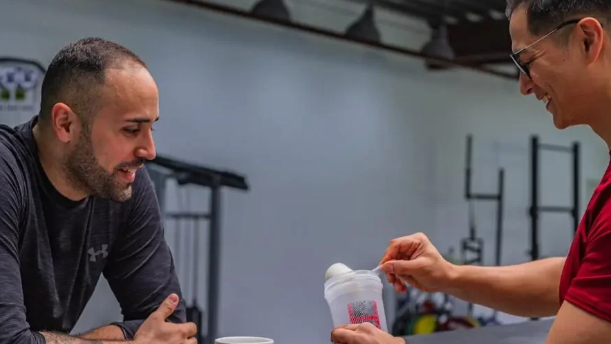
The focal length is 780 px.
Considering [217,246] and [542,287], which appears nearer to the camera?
[542,287]

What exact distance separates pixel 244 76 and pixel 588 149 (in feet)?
17.3

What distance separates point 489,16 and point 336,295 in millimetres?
6016

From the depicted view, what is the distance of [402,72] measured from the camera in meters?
7.22

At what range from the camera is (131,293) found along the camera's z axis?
6.37ft

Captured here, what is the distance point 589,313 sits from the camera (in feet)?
3.56

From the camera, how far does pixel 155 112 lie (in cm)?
181

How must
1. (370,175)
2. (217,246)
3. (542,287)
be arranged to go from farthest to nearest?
(370,175), (217,246), (542,287)

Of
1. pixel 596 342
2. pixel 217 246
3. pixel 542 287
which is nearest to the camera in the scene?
pixel 596 342

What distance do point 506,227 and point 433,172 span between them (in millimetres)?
1431

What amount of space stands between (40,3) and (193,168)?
140cm

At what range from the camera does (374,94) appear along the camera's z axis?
22.7 feet

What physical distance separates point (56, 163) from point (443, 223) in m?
6.22

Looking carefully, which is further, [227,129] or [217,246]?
[227,129]

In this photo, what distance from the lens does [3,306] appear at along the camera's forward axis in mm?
1489

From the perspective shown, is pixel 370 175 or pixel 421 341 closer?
pixel 421 341

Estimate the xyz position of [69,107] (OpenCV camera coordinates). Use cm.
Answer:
(-54, -15, 176)

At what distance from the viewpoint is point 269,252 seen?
5911mm

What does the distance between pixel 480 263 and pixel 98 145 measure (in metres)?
5.83

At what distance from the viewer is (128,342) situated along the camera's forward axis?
1642 millimetres

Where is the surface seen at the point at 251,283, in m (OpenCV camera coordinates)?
(-0.40, 0.83, 5.76)

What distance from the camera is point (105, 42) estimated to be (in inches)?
70.9

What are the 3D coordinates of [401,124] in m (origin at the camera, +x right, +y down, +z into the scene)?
(0.89, -0.43, 7.16)
